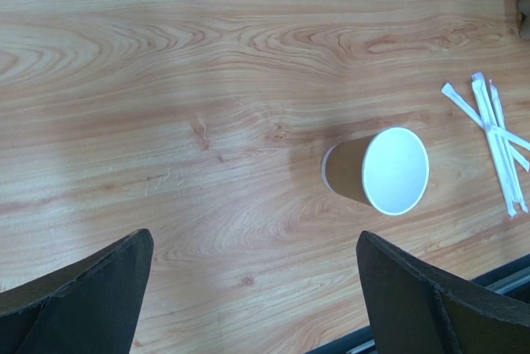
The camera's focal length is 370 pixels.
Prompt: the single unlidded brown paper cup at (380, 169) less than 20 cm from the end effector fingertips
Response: Nope

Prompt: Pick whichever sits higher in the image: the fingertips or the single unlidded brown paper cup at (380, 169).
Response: The single unlidded brown paper cup at (380, 169)

